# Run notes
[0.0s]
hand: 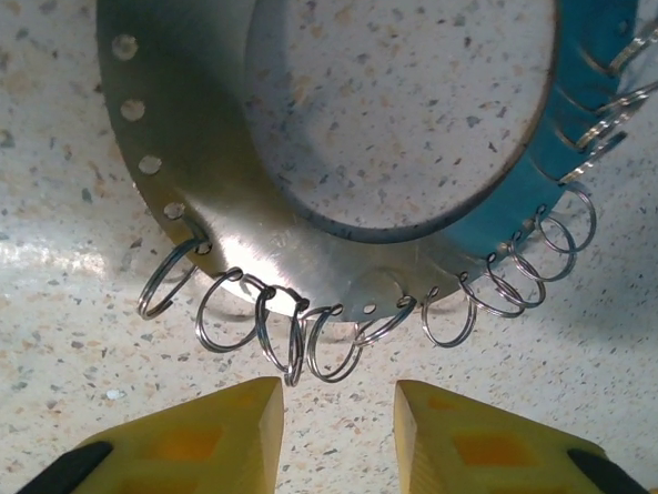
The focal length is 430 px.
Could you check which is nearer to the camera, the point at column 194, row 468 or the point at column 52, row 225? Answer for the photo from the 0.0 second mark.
point at column 194, row 468

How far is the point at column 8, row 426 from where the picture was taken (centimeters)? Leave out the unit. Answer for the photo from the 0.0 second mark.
11.4

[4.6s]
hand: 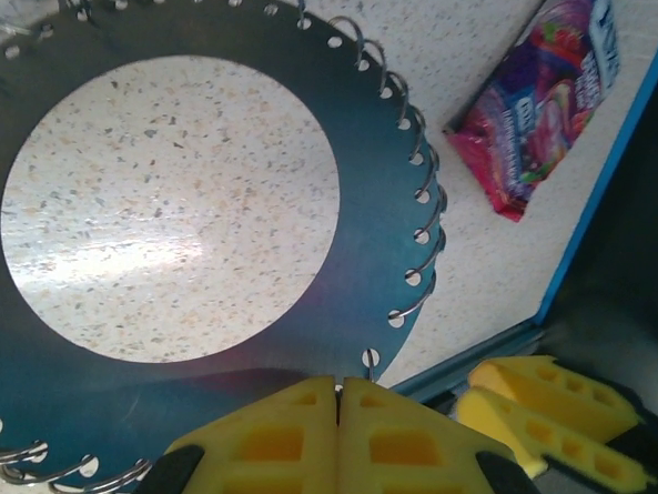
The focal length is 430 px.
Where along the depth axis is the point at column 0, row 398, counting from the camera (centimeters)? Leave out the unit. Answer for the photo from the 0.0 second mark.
10.9

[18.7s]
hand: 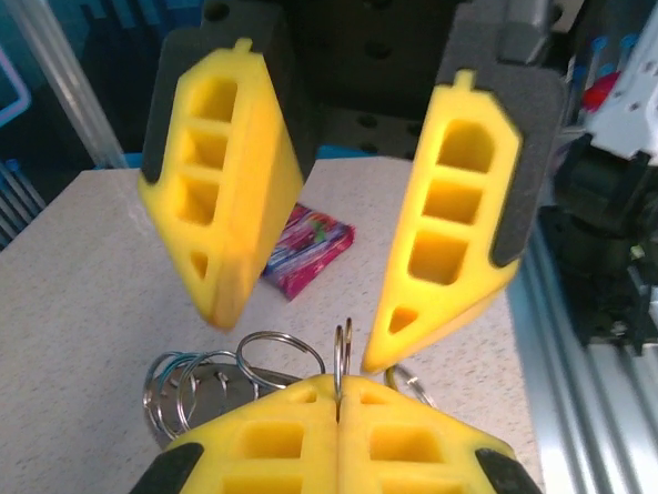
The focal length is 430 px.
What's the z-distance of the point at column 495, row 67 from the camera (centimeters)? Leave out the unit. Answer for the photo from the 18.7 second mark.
8.6

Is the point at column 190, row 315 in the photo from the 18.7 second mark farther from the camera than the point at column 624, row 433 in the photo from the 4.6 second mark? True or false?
true

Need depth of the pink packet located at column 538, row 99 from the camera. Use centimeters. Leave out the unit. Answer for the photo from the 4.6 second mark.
26.9

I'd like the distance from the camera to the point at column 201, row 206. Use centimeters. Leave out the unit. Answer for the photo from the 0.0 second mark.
10.2

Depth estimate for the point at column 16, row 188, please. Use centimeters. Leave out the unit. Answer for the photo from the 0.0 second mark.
8.9

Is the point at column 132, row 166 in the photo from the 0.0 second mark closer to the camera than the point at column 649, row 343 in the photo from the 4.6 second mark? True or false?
true

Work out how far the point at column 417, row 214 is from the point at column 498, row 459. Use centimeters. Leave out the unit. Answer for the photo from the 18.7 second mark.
4.5

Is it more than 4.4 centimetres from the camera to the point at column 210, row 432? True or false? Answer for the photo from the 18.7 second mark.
true

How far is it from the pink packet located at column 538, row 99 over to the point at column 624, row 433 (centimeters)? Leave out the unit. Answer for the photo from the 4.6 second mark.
19.5

